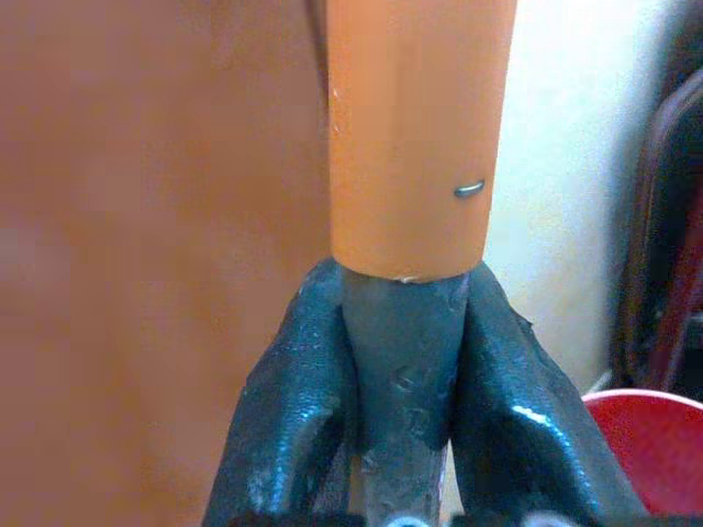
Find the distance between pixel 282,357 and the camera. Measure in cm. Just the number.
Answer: 6.6
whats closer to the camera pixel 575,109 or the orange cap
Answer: orange cap
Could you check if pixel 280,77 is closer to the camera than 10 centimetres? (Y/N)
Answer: N
